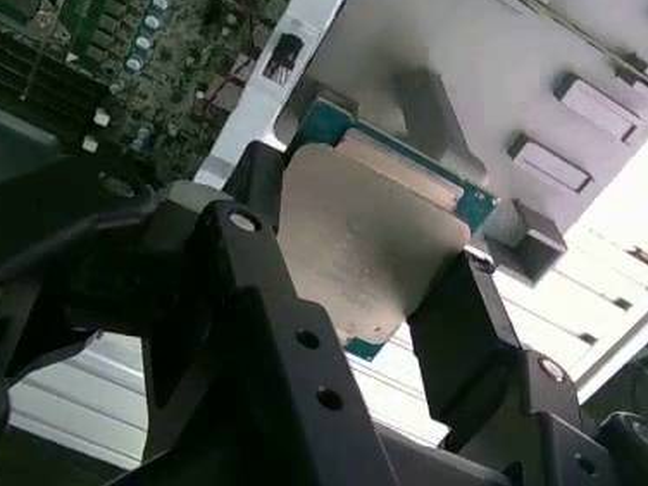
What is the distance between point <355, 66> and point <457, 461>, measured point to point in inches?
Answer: 14.5 inches
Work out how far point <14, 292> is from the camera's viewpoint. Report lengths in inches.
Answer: 3.2 inches
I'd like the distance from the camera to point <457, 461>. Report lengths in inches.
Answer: 3.5 inches
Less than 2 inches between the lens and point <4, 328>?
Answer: Nope
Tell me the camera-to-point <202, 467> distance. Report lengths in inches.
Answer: 2.8 inches
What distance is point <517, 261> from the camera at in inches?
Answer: 18.9 inches
